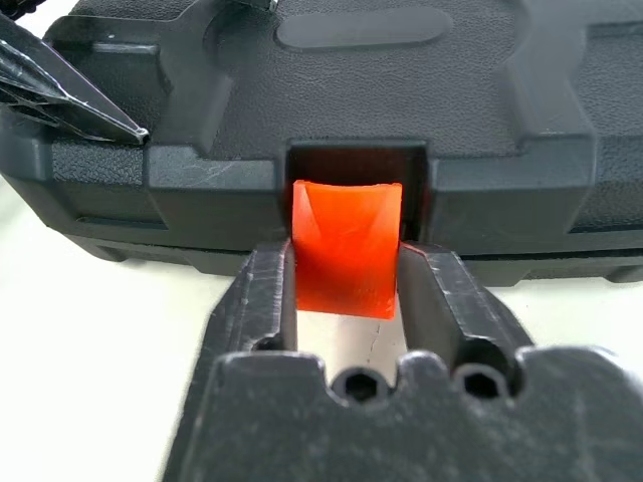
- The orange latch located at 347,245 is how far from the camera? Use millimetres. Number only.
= 103
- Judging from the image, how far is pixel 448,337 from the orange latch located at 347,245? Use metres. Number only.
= 0.040
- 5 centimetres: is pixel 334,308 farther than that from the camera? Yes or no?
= yes
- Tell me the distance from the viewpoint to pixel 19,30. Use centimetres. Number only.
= 10.4
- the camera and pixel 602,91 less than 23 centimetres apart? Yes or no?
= yes
